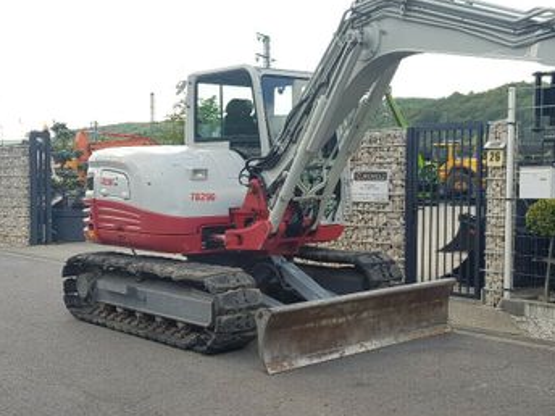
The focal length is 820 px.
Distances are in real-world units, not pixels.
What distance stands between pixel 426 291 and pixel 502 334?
0.96 metres

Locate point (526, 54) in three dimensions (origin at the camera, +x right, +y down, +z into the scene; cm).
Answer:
(175, -109, 565)

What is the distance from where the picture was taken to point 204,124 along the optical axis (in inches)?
349

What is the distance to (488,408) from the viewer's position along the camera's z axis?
229 inches

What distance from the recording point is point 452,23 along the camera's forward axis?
616 cm

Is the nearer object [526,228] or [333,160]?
[333,160]

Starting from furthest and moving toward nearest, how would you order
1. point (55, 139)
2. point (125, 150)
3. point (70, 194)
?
point (55, 139), point (70, 194), point (125, 150)

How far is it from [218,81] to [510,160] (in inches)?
141

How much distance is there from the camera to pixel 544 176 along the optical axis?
9.04 m

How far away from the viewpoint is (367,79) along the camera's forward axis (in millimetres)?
7200

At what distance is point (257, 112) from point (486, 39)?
3.00 meters

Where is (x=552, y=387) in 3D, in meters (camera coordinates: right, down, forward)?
(2.18, 1.43, 6.31)

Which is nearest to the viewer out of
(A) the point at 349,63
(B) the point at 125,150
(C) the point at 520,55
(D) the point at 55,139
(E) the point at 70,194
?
(C) the point at 520,55

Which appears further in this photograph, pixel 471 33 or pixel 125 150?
pixel 125 150

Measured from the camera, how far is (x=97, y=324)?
361 inches

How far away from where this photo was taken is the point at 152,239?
27.8 ft

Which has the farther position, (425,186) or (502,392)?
(425,186)

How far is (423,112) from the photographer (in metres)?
44.6

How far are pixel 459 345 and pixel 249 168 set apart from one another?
8.95ft

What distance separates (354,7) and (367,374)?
10.3 feet

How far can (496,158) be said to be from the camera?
9811mm

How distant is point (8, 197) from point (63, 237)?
4.92 feet

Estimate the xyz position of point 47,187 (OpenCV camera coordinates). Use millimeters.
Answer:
(-5022, -440, 18593)
